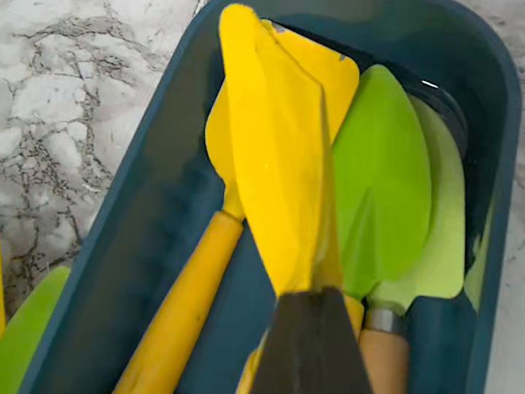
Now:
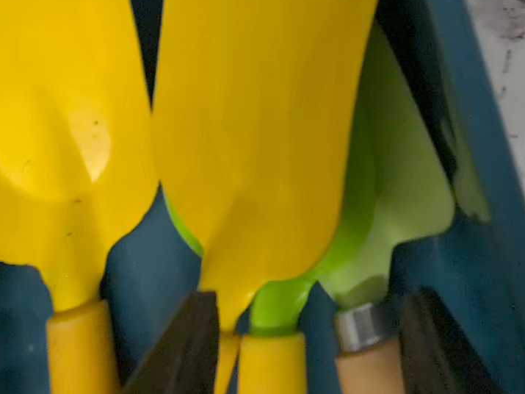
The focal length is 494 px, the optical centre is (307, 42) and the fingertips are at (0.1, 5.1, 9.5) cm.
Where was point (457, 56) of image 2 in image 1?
[495, 220]
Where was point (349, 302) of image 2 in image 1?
[384, 305]
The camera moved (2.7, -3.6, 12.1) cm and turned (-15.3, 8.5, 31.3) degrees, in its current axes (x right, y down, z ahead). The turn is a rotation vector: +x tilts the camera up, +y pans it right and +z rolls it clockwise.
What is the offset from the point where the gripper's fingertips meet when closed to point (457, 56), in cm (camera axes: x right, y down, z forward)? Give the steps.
In image 1: (495, 220)
Lens distortion: small, but non-square pixels can throw off triangulation
Depth ≈ 8.2 cm
Right of the camera = (x - centre x) × depth / focal length = (457 - 307) × 8.2 / 494 = 2.5 cm
Down from the camera = (y - centre y) × depth / focal length = (56 - 42) × 8.2 / 494 = 0.2 cm
From the fingertips = (right, down, depth) - fingertips = (2.5, 0.2, 8.2) - (0.1, 5.1, 9.5) = (2.4, -4.9, -1.3) cm
Between the fingers? no
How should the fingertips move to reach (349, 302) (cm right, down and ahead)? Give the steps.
In image 1: (384, 305)
Lens distortion: small
With the camera's turn undone = (384, 305) rotated by (15.3, -8.5, -31.3) degrees = (388, 105)
Shift in y = 105 - 302 = -197 px
Pixels from centre = 105 - 42 = 63 px
Depth = (focal length × move down - pixels from centre × move ahead) / shift = (494 × (-3.6) - 63 × 12.1) / (-197) = (-1778.4 - 762.3) / (-197) = -2540.7 / (-197) = 12.9 cm
Right of the camera ≈ 1.1 cm
Down from the camera ≈ 6.3 cm
From the fingertips = (right, down, depth) - fingertips = (1.1, 6.3, 12.9) - (0.1, 5.1, 9.5) = (1.0, 1.2, 3.4) cm
Between the fingers? no
